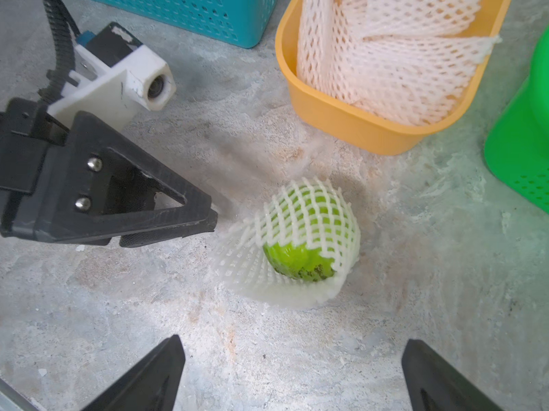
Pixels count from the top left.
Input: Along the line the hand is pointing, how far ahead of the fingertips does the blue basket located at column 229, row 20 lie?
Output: approx. 8.6 in
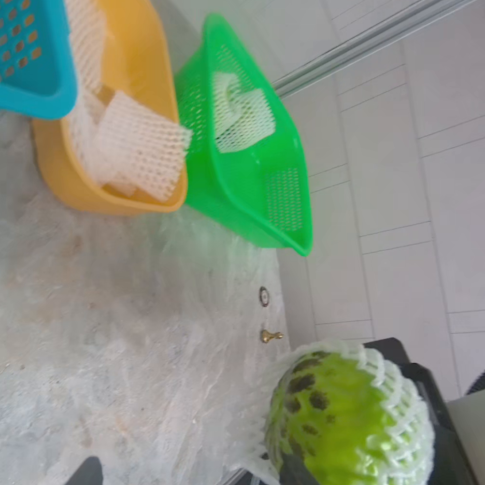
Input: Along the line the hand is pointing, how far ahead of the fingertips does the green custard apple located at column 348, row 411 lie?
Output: approx. 1.5 in
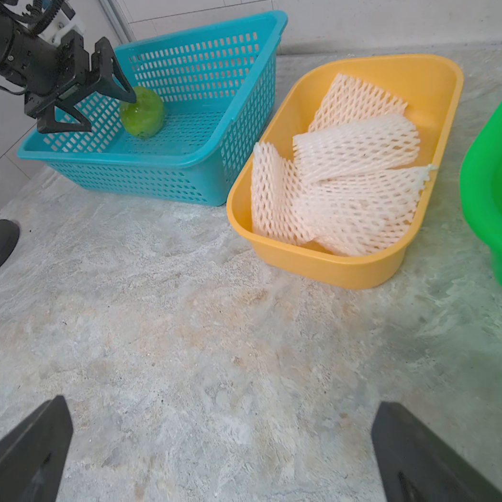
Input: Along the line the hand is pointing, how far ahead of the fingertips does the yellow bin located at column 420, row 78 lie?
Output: approx. 12.0 in
